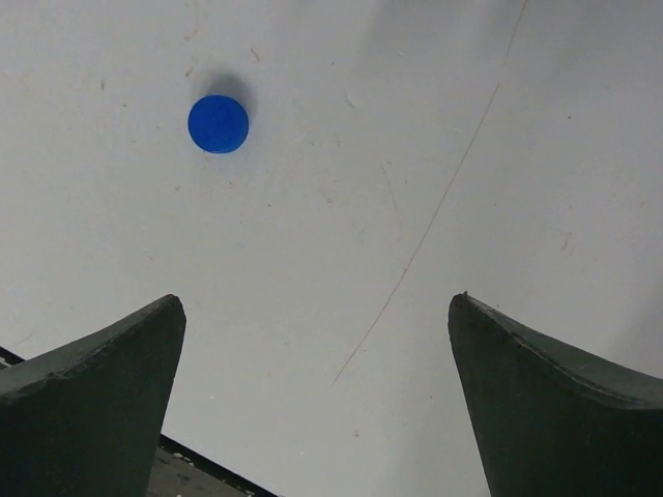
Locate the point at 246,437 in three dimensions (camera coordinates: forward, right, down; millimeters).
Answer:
(287, -56, 123)

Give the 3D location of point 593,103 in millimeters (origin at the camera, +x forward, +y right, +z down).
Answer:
(217, 126, -70)

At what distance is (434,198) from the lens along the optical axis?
0.776 feet

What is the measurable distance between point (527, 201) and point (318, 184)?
10.9 cm

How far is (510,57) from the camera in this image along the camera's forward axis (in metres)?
0.22

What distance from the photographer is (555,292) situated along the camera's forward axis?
0.24m

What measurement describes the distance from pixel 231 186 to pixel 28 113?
127 mm

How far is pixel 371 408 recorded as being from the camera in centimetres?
27.1

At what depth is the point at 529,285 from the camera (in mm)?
242

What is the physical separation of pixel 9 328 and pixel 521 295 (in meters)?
0.32

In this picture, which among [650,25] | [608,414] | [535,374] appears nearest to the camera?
[608,414]

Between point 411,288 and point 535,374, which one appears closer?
point 535,374

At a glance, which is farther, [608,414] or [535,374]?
[535,374]

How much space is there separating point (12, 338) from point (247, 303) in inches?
6.58

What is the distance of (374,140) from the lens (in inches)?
9.15

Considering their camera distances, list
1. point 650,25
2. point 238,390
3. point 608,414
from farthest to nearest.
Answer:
1. point 238,390
2. point 650,25
3. point 608,414

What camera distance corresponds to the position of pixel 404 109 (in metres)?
0.23

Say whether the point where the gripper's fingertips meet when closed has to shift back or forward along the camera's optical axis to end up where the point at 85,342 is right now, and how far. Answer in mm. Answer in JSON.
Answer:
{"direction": "back", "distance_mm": 49}

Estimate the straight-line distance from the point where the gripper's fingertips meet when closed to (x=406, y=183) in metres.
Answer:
0.11

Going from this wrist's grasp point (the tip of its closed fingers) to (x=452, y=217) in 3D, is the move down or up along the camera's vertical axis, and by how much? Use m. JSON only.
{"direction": "up", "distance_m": 0.034}

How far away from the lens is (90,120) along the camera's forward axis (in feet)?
0.81

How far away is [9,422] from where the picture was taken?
0.214 feet

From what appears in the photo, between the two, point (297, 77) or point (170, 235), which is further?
point (170, 235)

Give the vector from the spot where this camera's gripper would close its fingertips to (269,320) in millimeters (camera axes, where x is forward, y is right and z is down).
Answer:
(115, -31, 25)

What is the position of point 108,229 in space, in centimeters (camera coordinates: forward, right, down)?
(26.2, -13.4, -1.1)

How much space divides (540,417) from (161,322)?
9.8 cm

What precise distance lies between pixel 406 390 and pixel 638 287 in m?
0.14
